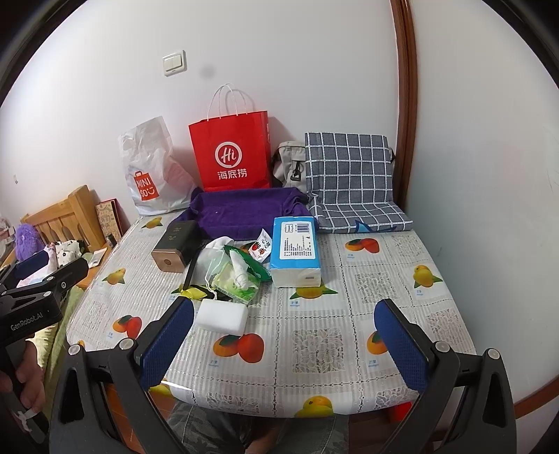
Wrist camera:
The range from the camera to the surface at (158, 78) is 0.53 m.
The z-distance from the camera to the surface at (315, 214) is 0.54 m.
The depth of the surface at (199, 242) is 0.51 m.
Seen from the camera, the surface at (250, 192) lies at a depth of 0.67 m.
With the surface at (288, 371) set to zero depth, the surface at (324, 269) sits at 0.16 m.
The z-distance from the camera to the surface at (322, 136) is 0.55 m.
